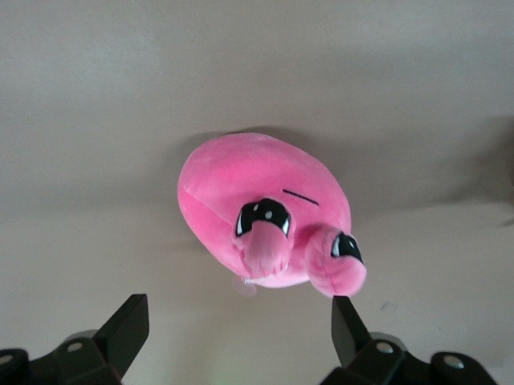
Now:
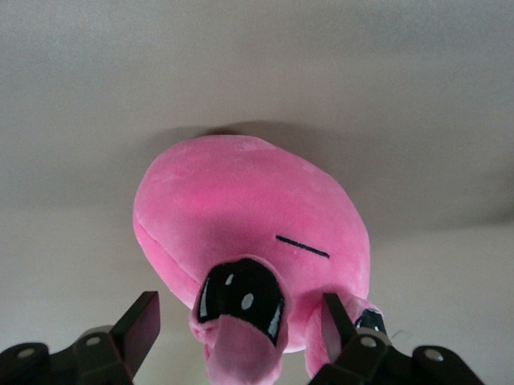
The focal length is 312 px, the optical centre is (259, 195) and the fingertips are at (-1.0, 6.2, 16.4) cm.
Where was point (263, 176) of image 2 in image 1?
[272, 153]
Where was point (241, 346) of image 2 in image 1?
[267, 235]
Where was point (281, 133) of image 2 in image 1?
[281, 134]
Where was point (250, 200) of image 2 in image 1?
[265, 167]
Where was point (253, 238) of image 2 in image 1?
[268, 191]
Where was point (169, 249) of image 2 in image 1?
[210, 205]
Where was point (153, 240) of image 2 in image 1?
[197, 201]
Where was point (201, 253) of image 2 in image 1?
[233, 204]
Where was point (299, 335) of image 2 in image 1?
[300, 258]
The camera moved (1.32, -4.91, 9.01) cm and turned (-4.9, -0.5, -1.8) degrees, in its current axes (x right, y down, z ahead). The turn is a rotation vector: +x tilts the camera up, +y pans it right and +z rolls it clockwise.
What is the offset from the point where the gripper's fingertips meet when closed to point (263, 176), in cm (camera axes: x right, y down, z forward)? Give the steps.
Same point in image 1: (272, 153)
Lens distortion: small
Corrected for the turn = (272, 153) rotated by (4.9, 0.5, 1.8) degrees = (277, 126)
Shift in y = 126 - 176 = -50 px
Pixels from centre = 126 - 195 = -69 px
Depth = (focal length * move down - pixels from centre * move ahead) / shift = (312 * (-4.91) - (-69) * 9.01) / (-50) = (-1531.92 - (-621.69)) / (-50) = -910.23 / (-50) = 18.2 cm
Right of the camera = (x - centre x) * depth / focal length = (263 - 259) * 18.2 / 312 = 0.2 cm
Down from the camera = (y - centre y) * depth / focal length = (176 - 195) * 18.2 / 312 = -1.1 cm
Offset = (right, down, depth) - fingertips = (0.2, -1.1, 18.2) - (-1.0, 6.2, 16.4) = (1.2, -7.3, 1.8) cm
Between the fingers? no
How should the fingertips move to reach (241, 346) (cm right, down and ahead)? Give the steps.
Same point in image 1: (267, 235)
Lens distortion: small
Corrected for the turn = (267, 235) rotated by (4.9, 0.5, 1.8) degrees = (269, 208)
Shift in y = 208 - 346 = -138 px
Pixels from centre = 208 - 195 = 13 px
Depth = (focal length * move down - pixels from centre * move ahead) / shift = (312 * (-4.91) - 13 * 9.01) / (-138) = (-1531.92 - 117.13) / (-138) = -1649.05 / (-138) = 11.9 cm
Right of the camera = (x - centre x) * depth / focal length = (241 - 259) * 11.9 / 312 = -0.7 cm
Down from the camera = (y - centre y) * depth / focal length = (346 - 195) * 11.9 / 312 = 5.8 cm
Offset = (right, down, depth) - fingertips = (-0.7, 5.8, 11.9) - (-1.0, 6.2, 16.4) = (0.3, -0.4, -4.5) cm
Between the fingers? maybe
